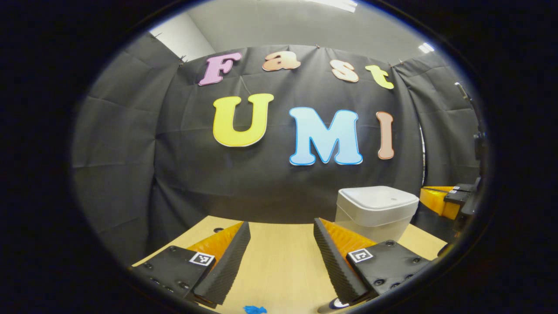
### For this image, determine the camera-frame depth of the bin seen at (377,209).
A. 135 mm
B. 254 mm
B.

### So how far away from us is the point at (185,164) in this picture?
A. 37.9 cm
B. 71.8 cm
B.

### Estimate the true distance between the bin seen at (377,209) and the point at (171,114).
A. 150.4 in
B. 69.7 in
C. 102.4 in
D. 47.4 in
D.

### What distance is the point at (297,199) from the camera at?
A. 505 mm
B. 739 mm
B.

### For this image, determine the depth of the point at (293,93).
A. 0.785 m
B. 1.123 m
A.

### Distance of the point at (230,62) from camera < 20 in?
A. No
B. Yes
A.

